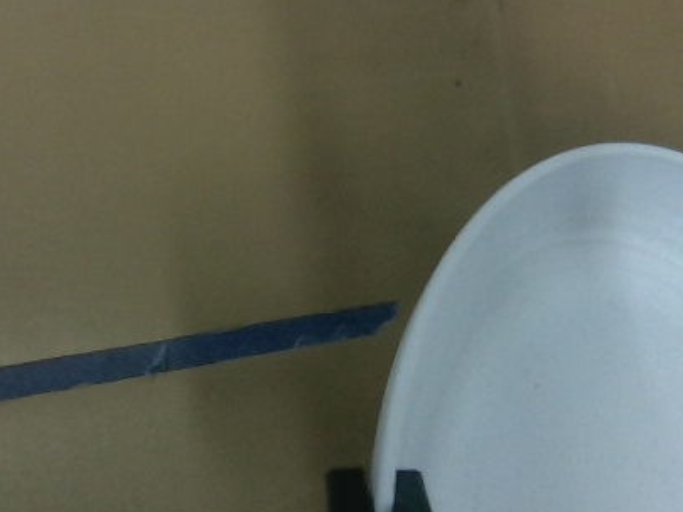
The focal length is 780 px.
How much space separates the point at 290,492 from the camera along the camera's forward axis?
0.240 meters

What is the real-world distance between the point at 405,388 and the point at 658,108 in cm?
18.0

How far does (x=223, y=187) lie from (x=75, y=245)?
0.157ft

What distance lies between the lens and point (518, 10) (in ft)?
0.920

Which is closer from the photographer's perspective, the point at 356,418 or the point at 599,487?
the point at 599,487

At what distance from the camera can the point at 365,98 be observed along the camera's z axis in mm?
260

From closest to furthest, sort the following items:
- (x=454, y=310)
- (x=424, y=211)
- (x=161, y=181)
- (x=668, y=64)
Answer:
(x=454, y=310)
(x=161, y=181)
(x=424, y=211)
(x=668, y=64)

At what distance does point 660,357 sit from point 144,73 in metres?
0.177

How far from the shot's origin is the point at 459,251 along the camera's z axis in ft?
0.624

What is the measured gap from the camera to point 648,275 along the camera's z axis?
0.231 metres

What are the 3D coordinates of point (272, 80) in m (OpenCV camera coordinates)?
(-0.022, -0.057, 0.251)

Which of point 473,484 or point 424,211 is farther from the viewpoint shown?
point 424,211

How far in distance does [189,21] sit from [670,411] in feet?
0.616

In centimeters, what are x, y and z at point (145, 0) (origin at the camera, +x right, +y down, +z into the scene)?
(-6.2, -8.1, 24.2)

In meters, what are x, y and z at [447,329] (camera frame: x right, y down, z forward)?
(0.026, 0.018, 0.194)

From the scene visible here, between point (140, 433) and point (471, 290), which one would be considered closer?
point (471, 290)

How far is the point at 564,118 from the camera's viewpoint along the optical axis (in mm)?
281

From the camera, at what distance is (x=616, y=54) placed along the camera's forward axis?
0.952 feet

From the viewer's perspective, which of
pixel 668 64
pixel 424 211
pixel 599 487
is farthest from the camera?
pixel 668 64

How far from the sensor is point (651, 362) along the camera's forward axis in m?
0.230

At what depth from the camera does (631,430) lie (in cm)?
22.3

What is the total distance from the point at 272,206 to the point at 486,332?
8.1cm

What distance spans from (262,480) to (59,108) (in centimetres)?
12.8
